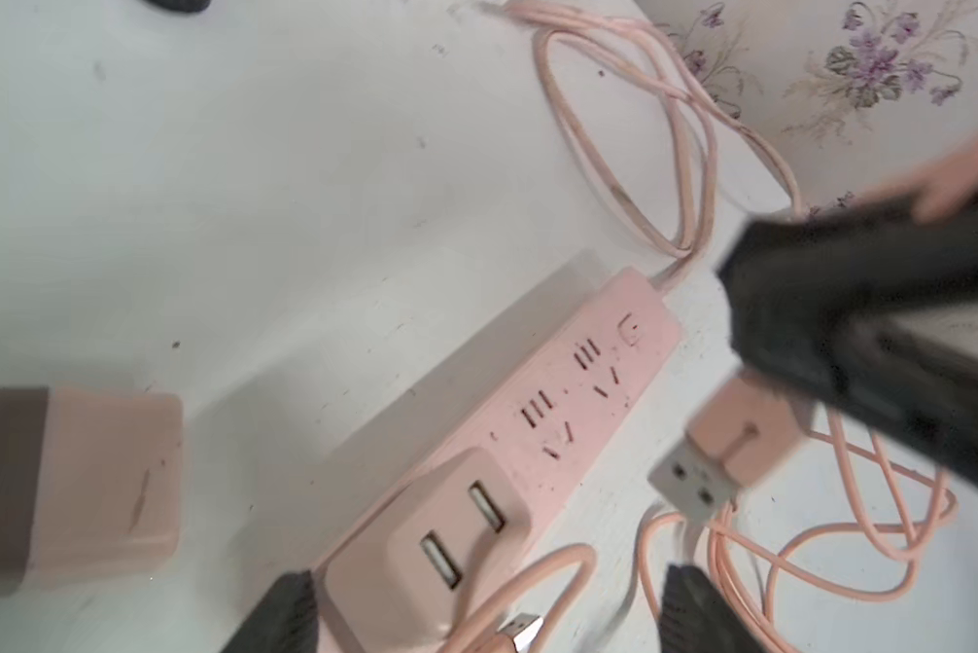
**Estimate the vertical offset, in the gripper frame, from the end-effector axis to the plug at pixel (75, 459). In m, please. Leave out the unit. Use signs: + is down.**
0.029

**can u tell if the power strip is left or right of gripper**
right

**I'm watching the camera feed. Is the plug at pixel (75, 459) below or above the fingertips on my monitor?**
above

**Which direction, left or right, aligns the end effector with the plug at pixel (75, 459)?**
left

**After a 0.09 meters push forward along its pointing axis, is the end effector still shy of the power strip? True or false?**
true

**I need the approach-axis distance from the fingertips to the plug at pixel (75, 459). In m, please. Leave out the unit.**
0.055

